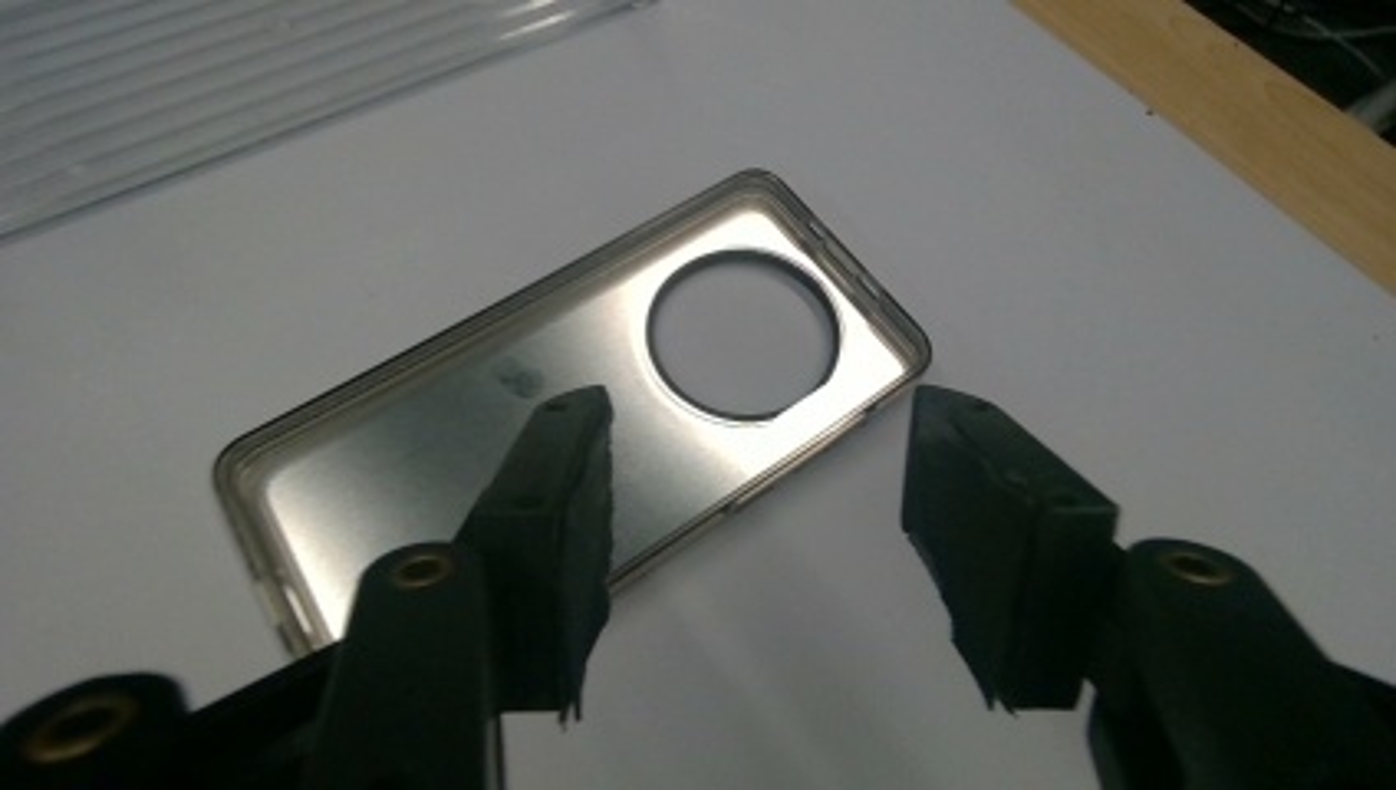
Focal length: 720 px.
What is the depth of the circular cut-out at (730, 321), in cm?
20.6
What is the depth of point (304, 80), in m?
0.227
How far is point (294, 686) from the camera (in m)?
0.064
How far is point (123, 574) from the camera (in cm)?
16.2
